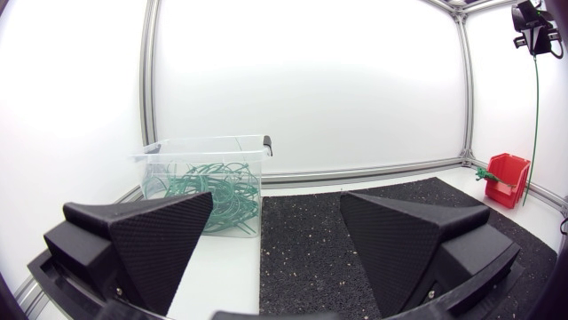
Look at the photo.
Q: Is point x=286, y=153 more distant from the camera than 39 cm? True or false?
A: true
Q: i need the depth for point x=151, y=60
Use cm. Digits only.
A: 52.1
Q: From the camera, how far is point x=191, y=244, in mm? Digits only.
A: 68
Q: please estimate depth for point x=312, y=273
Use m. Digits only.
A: 0.247
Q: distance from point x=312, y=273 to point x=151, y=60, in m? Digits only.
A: 0.706
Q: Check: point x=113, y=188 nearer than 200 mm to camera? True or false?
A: false
